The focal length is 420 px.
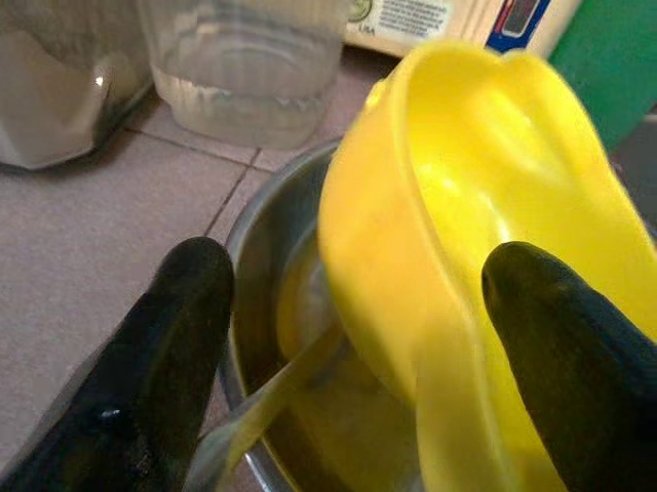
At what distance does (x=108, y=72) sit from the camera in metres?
0.162

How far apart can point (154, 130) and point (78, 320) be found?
0.099 metres

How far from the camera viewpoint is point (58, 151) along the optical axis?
0.158 meters

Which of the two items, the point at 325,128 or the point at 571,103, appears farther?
the point at 325,128

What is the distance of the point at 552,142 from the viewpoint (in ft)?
0.482

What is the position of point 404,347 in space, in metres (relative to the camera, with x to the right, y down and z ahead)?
(0.014, 0.020, 0.077)

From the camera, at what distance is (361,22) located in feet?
0.695

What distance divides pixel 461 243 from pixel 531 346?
78mm

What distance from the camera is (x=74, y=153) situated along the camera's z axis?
16.3 centimetres

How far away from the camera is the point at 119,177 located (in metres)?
0.178

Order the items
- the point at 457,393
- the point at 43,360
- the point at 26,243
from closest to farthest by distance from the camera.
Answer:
the point at 457,393 < the point at 43,360 < the point at 26,243

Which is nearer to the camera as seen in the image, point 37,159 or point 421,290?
point 421,290

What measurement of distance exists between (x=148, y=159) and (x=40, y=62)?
0.184 ft

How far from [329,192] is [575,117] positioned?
103 mm

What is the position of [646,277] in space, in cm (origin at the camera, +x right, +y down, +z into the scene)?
(10.3, 1.1, 13.1)

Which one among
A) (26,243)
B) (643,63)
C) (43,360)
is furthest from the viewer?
(643,63)

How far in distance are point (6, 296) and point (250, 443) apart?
10.8 centimetres

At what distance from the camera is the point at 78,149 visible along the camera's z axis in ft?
0.534

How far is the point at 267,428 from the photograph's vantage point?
101 millimetres

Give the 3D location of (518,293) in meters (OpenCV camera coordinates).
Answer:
(0.040, 0.011, 0.087)

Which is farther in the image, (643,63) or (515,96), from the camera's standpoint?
(643,63)

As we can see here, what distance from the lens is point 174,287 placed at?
0.245ft

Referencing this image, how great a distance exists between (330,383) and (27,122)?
5.52 inches
